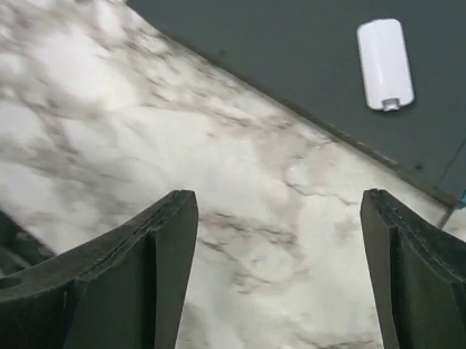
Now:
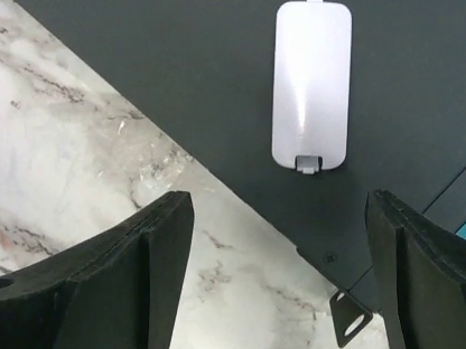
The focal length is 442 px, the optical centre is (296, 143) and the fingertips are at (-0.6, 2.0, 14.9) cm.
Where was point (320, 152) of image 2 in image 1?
[397, 96]
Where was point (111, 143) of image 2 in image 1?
[268, 147]
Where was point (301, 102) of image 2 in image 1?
[379, 71]
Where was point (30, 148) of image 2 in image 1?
[221, 160]
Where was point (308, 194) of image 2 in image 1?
[396, 126]
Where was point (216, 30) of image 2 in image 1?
[325, 48]
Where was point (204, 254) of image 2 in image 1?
[337, 211]
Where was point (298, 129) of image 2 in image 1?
[380, 85]
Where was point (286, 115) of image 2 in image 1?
[372, 80]
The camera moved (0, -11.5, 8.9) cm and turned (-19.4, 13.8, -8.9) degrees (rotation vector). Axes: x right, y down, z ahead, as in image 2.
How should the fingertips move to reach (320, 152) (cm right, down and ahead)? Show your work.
In image 1: (397, 96)
Lens distortion: small
With the camera's turn undone = (397, 96) rotated by (19.4, -13.8, 8.9) degrees = (311, -54)
Disparity in y = -54 - 152 = -206 px
Pixels from centre = -54 - 143 = -197 px
Depth = (focal length * move down - pixels from centre * move ahead) / disparity = (442 * (-11.5) - (-197) * 8.9) / (-206) = (-5083 - (-1753.3)) / (-206) = -3329.7 / (-206) = 16.2 cm
Right of the camera = (x - centre x) * depth / focal length = (320 - 296) * 16.2 / 442 = 0.9 cm
Down from the camera = (y - centre y) * depth / focal length = (152 - 143) * 16.2 / 442 = 0.3 cm
From the fingertips = (right, down, depth) - fingertips = (0.9, 0.3, 16.2) - (-0.6, 2.0, 14.9) = (1.5, -1.7, 1.3) cm
Between the fingers? no
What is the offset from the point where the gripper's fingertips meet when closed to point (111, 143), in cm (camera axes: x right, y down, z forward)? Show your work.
In image 1: (268, 147)
Lens distortion: small
With the camera's turn undone = (268, 147) rotated by (19.4, -13.8, 8.9) degrees = (164, -26)
Disparity in y = -26 - 143 = -169 px
Pixels from centre = -26 - 143 = -169 px
Depth = (focal length * move down - pixels from centre * move ahead) / disparity = (442 * (-11.5) - (-169) * 8.9) / (-169) = (-5083 - (-1504.1)) / (-169) = -3578.9 / (-169) = 21.2 cm
Right of the camera = (x - centre x) * depth / focal length = (111 - 296) * 21.2 / 442 = -8.9 cm
Down from the camera = (y - centre y) * depth / focal length = (143 - 143) * 21.2 / 442 = 0.0 cm
From the fingertips = (right, down, depth) - fingertips = (-8.9, 0.0, 21.2) - (-0.6, 2.0, 14.9) = (-8.3, -2.0, 6.3) cm
Between the fingers? no
